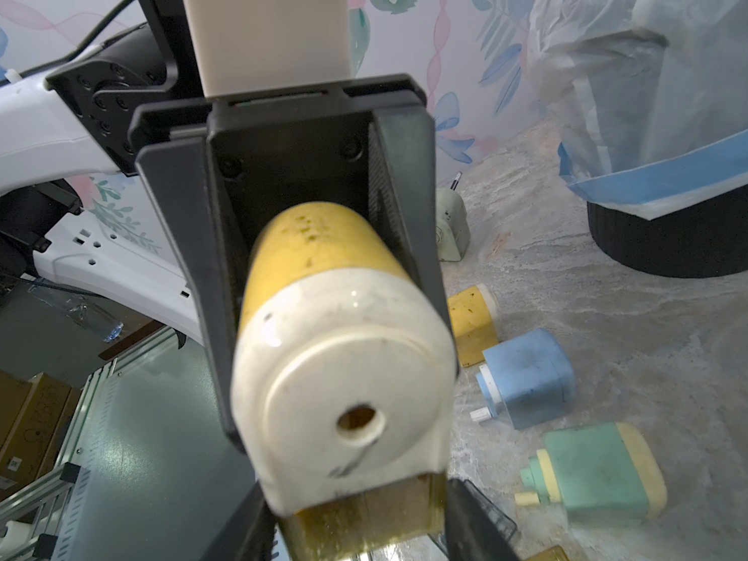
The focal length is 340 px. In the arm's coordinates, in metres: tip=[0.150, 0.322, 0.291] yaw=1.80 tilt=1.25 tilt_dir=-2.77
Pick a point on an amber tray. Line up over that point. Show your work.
Amber tray: at (364, 529)
Where the gripper would land: (367, 496)
Offset right in the image ≈ -0.002 m
Offset up in the image ≈ -0.008 m
Image right, in the arm's axes = (cos(yaw), sin(yaw)) = (cos(1.80), sin(1.80)) = (-0.227, 0.974)
Image up, in the arm's axes = (-sin(yaw), cos(yaw)) = (-0.974, -0.227)
Move = offset right * image right + offset up * image up = -0.002 * (-0.227, 0.974) + (-0.008) * (-0.974, -0.227) = (0.008, 0.000) m
New position = tip + move = (0.150, 0.322) + (0.008, 0.000) = (0.158, 0.322) m
Length of the move = sqrt(0.008^2 + 0.000^2) = 0.008 m
Lined up before the move (within 0.02 m)? 0.008 < 0.02, so yes
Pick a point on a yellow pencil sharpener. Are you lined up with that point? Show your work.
Yellow pencil sharpener: at (342, 367)
Where the gripper would land: (367, 496)
Offset right in the image ≈ 0.017 m, ignoring height (the point only appears left of the landing spot because of the viewpoint)
Offset up in the image ≈ 0.004 m
Image right, in the arm's axes = (cos(yaw), sin(yaw)) = (cos(1.80), sin(1.80)) = (-0.227, 0.974)
Image up, in the arm's axes = (-sin(yaw), cos(yaw)) = (-0.974, -0.227)
Move = offset right * image right + offset up * image up = 0.017 * (-0.227, 0.974) + 0.004 * (-0.974, -0.227) = (-0.008, 0.016) m
New position = tip + move = (0.150, 0.322) + (-0.008, 0.016) = (0.142, 0.338) m
Length of the move = sqrt((-0.008)^2 + 0.016^2) = 0.018 m
Lined up (within 0.02 m)? 0.018 < 0.02, so yes
